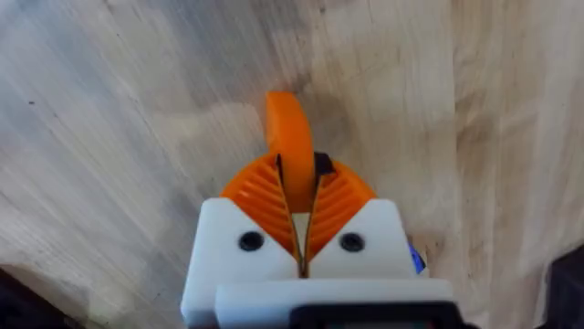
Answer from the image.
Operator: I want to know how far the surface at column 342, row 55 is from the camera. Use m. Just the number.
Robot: 0.251
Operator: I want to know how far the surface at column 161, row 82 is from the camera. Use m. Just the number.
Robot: 0.222
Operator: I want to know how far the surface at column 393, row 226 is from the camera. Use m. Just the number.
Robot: 0.136
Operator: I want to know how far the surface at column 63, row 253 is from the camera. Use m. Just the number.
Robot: 0.261
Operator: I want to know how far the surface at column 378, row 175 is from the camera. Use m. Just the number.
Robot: 0.319
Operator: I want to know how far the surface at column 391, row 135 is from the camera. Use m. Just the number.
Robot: 0.301
